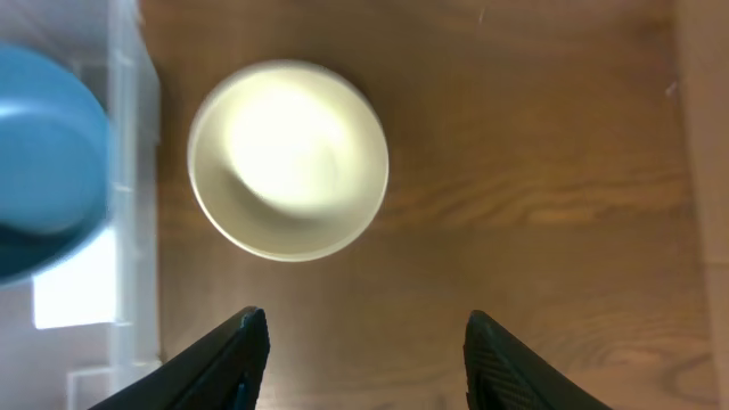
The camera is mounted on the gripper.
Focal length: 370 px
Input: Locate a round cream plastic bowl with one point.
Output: (x=288, y=160)
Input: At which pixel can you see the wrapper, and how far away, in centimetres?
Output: Not in the image.
